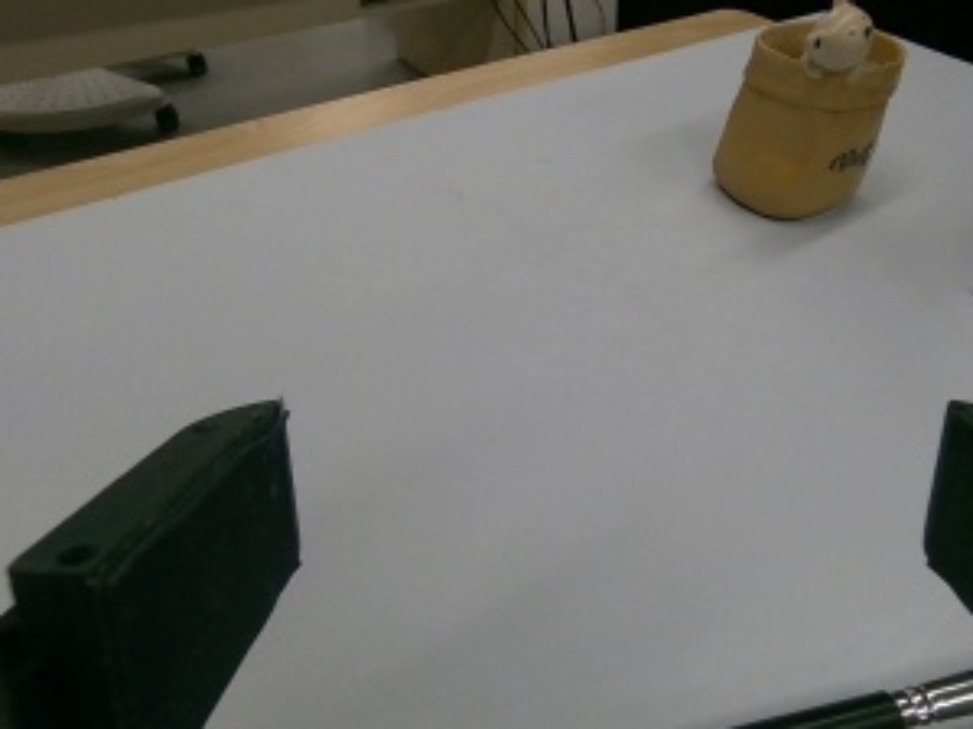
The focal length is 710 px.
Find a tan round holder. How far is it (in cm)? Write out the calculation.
Position in the image: (802, 125)
Endpoints: (740, 93), (874, 142)
Apparent span = sqrt((874 - 740)**2 + (142 - 93)**2) = 143 px
Actual span ~ 7.2 cm
Distance = focal length * actual span / apparent span = 710 * 7.2 / 143 = 35.7 cm
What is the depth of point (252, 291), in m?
0.314
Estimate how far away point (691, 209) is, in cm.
37.8
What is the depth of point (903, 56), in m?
0.343
